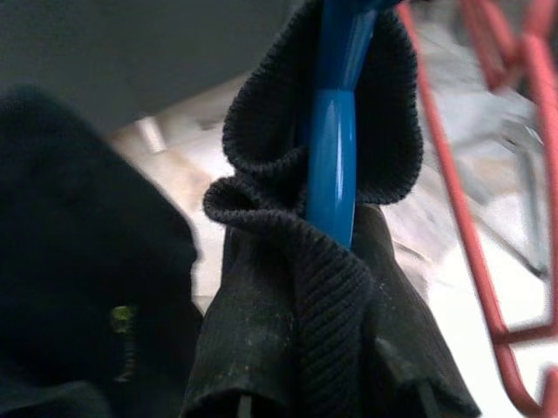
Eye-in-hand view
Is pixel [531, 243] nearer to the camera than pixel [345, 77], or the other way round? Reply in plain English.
Pixel [345, 77] is the nearer one.
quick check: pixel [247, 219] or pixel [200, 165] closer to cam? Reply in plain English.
Pretty sure it's pixel [247, 219].
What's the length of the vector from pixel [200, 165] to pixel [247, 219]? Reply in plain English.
98.7 cm
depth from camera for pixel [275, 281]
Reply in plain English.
Roughly 6.1 cm.
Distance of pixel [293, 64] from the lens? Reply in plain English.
It's roughly 6.7 cm from the lens.
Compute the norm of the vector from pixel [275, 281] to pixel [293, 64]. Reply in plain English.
approx 4.1 cm
